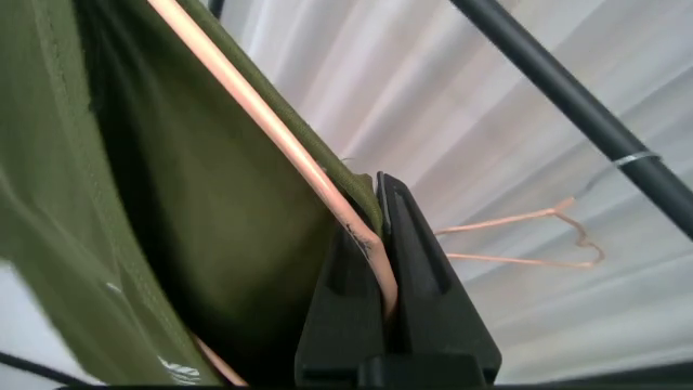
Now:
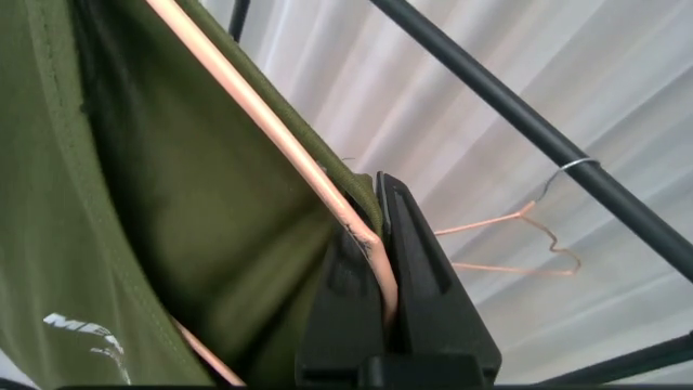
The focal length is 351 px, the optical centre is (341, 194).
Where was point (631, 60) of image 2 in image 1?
[674, 23]
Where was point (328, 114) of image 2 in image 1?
[328, 75]
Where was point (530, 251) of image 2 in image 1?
[535, 229]
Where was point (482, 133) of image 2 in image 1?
[497, 101]
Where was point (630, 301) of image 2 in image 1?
[635, 283]
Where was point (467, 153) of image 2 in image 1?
[476, 123]
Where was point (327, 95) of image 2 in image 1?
[327, 54]
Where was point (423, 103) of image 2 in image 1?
[432, 66]
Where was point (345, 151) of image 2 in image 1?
[345, 116]
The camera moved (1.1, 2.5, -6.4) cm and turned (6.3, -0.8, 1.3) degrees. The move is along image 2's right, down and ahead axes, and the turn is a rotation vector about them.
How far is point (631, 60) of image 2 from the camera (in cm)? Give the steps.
In image 1: (674, 23)
Lens distortion: too large to triangulate
Estimated depth ≈ 75.7 cm
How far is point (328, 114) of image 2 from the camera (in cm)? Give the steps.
In image 1: (328, 75)
Lens distortion: small
With the camera's turn undone = (328, 75) rotated by (-6.3, 0.8, -1.3) degrees = (331, 117)
Disparity in x = 331 - 328 = 3 px, too small to triangulate
Estimated depth ≈ 135.2 cm
